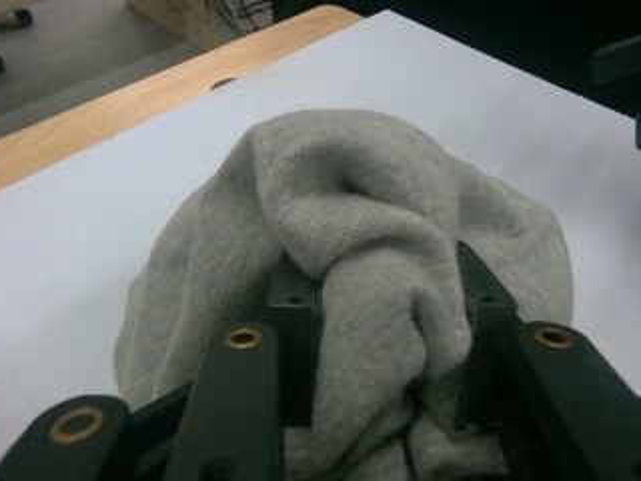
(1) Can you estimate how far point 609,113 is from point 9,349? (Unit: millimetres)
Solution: My estimate is 559 mm.
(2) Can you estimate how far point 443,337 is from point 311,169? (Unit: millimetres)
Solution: My estimate is 40 mm.
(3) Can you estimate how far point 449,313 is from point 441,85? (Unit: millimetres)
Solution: My estimate is 443 mm.
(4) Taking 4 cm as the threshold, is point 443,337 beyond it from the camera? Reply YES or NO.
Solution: YES.
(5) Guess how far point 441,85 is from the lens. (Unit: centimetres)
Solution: That's 46.5 cm.
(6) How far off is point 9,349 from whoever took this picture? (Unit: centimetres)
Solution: Point 9,349 sits about 27.1 cm away.
